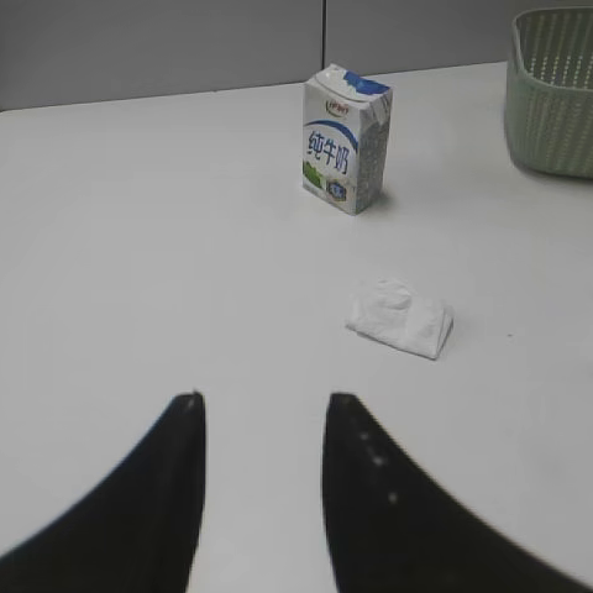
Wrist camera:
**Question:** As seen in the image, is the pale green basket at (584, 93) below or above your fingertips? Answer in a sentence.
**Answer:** In the image, the pale green basket at (584, 93) is above the fingertips.

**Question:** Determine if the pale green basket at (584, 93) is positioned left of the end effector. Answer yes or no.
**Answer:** No.

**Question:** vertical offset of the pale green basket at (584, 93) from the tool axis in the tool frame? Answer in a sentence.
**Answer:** In the gripper's frame, the vertical correction needed to align with the pale green basket at (584, 93) is 36 mm up.

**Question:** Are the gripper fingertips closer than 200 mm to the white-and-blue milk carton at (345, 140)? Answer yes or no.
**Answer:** No.

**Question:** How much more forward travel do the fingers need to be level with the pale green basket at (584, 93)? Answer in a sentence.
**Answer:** The forward offset of the pale green basket at (584, 93) from the gripper's fingertips along the gripper's axis is 372 mm.

